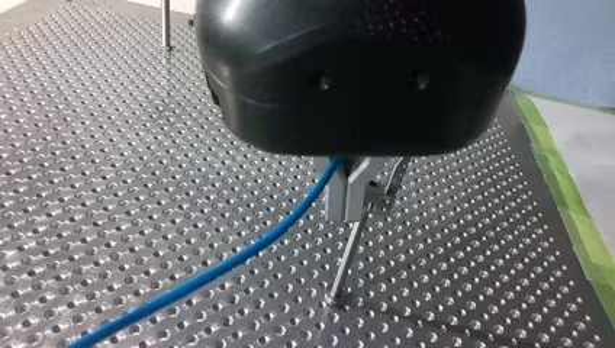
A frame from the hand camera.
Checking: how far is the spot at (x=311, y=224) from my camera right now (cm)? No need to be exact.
43 centimetres
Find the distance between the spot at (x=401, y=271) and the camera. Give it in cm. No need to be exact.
40 centimetres
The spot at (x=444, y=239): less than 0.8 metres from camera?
yes
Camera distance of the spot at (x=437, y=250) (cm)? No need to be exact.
44 centimetres
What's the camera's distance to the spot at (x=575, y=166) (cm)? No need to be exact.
62 centimetres
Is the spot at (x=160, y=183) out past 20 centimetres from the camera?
yes
